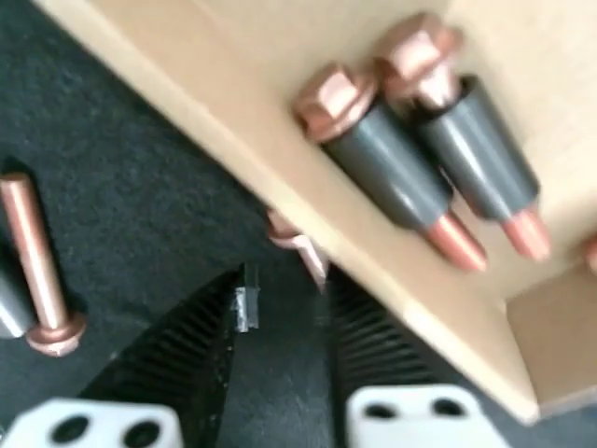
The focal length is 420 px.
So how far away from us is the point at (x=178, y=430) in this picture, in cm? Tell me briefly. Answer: The point at (x=178, y=430) sits 7.1 centimetres from the camera.
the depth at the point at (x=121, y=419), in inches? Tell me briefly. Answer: The camera sees the point at (x=121, y=419) at a depth of 2.8 inches.
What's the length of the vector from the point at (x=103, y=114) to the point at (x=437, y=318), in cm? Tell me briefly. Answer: The distance separating the point at (x=103, y=114) and the point at (x=437, y=318) is roughly 11.4 centimetres.
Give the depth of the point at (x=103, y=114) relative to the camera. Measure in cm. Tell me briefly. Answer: The point at (x=103, y=114) has a depth from the camera of 13.0 centimetres.
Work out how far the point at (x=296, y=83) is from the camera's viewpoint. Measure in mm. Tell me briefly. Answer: The estimated depth of the point at (x=296, y=83) from the camera is 116 millimetres.
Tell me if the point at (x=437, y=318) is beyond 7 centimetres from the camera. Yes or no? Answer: Yes
